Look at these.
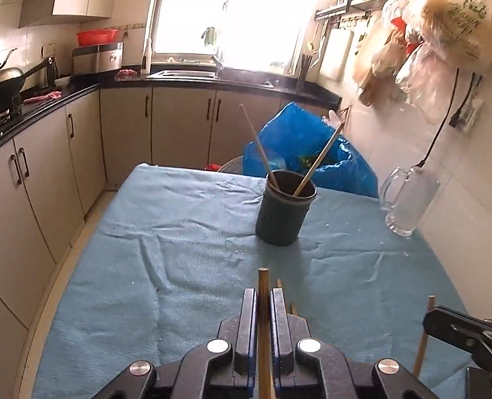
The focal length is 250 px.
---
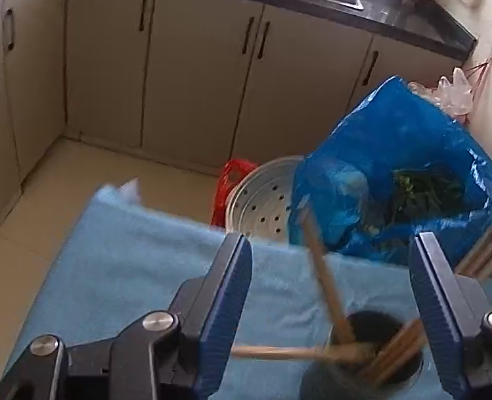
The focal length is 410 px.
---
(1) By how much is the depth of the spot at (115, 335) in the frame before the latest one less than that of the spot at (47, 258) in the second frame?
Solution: 964mm
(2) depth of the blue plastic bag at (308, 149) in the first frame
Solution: 851mm
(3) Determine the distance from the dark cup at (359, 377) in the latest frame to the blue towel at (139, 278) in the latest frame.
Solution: 244mm
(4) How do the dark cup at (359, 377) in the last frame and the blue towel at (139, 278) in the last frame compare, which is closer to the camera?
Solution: the dark cup
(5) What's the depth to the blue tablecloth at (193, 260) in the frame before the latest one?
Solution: 352mm
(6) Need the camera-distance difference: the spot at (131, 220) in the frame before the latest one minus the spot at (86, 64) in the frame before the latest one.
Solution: -693mm
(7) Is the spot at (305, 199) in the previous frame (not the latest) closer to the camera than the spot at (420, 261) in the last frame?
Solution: no
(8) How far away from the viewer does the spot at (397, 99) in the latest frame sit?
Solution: 633mm
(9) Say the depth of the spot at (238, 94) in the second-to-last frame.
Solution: 1328mm
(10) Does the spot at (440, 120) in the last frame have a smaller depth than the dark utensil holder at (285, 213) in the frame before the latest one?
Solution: no
